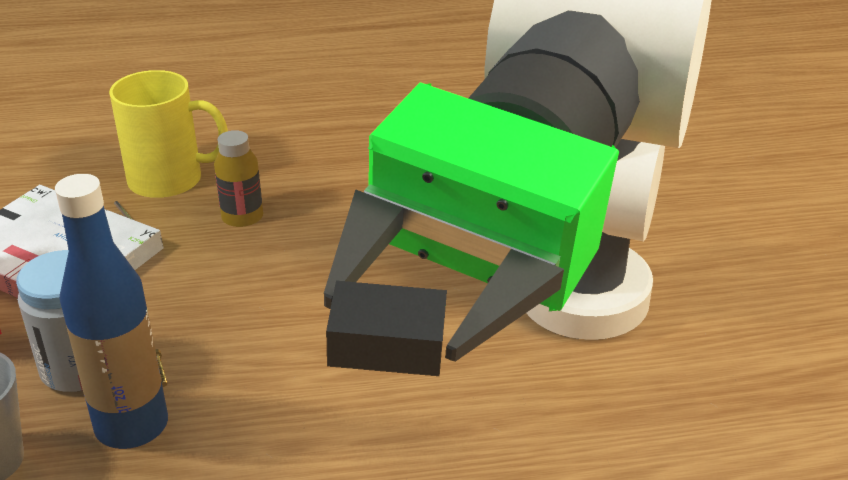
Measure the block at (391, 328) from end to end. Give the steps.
True span ≈ 4.3 cm
Opposite edges: (328, 323), (442, 333)
Span in pixels = √((442 - 328)² + (333 - 323)²) = 114 px
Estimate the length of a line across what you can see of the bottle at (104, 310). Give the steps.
True span ≈ 5.9 cm
Opposite edges: (65, 320), (145, 300)
Span in pixels = √((145 - 65)² + (320 - 300)²) = 82 px
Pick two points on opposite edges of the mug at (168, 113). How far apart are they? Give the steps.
True span ≈ 13.2 cm
Opposite edges: (160, 70), (184, 191)
Span in pixels = √((184 - 160)² + (191 - 70)²) = 123 px
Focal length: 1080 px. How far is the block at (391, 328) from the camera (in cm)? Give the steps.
Distance = focal length · true span / span in pixels = 1080 · 4.3 / 114 = 40.7 cm
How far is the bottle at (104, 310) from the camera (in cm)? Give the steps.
Distance = focal length · true span / span in pixels = 1080 · 5.9 / 82 = 77.7 cm
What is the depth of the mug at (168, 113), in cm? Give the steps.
Distance = focal length · true span / span in pixels = 1080 · 13.2 / 123 = 115.9 cm
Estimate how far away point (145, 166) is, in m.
1.131
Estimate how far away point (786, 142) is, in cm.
124.2
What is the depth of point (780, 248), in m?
1.077
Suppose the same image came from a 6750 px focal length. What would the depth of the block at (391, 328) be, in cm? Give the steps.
Distance = focal length · true span / span in pixels = 6750 · 4.3 / 114 = 254.6 cm
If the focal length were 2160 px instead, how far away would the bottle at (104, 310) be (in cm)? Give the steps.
Distance = focal length · true span / span in pixels = 2160 · 5.9 / 82 = 155.4 cm
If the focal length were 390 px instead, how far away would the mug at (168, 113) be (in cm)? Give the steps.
Distance = focal length · true span / span in pixels = 390 · 13.2 / 123 = 41.9 cm
